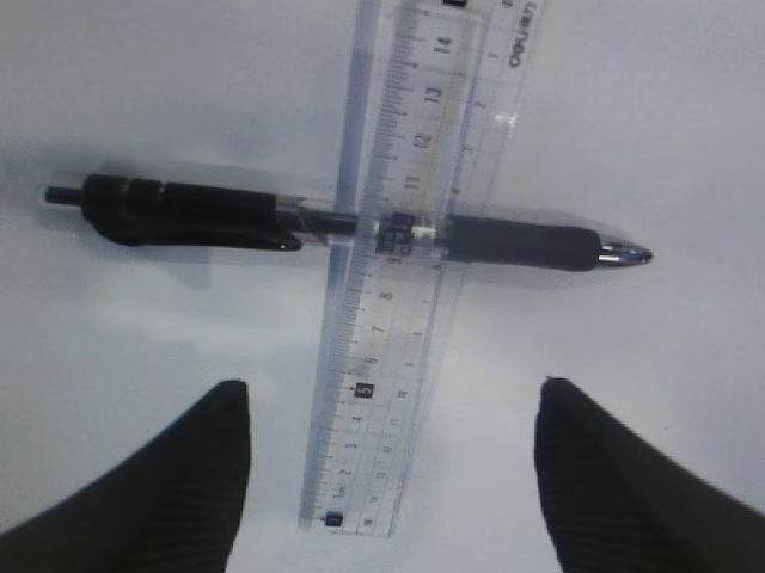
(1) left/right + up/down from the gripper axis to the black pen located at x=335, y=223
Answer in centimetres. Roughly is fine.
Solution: 1 cm to the left / 3 cm up.
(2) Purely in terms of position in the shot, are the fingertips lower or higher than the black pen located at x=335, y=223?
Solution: Lower.
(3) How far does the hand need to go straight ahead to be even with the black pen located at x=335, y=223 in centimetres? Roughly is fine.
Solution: 4 cm.
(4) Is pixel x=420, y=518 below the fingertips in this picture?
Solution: Yes.
